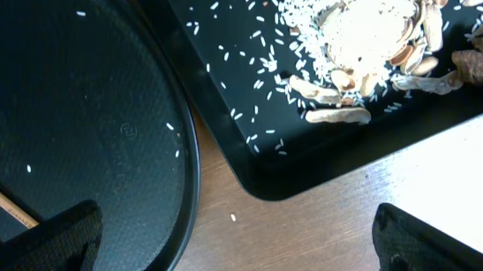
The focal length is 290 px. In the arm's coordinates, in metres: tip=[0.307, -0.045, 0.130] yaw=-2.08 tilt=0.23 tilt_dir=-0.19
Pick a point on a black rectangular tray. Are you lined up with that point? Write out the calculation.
Black rectangular tray: at (329, 148)
Going straight down, the gripper lands at: (249, 120)
Error right in the picture ≈ 0.063 m
Error up in the picture ≈ -0.020 m
Picture right, in the arm's axes = (cos(yaw), sin(yaw)) = (cos(-2.08), sin(-2.08)) = (-0.487, -0.873)
Picture up, in the arm's axes = (-sin(yaw), cos(yaw)) = (0.873, -0.487)
Move = error right × picture right + error up × picture up = 0.063 × (-0.487, -0.873) + (-0.020) × (0.873, -0.487) = (-0.048, -0.045) m
Target = tip + move = (0.307, -0.045) + (-0.048, -0.045) = (0.259, -0.090) m
Distance to move = √((-0.048)² + (-0.045)²) = 0.066 m
Lined up (within 0.02 m)? 0.066 ≥ 0.02, so no
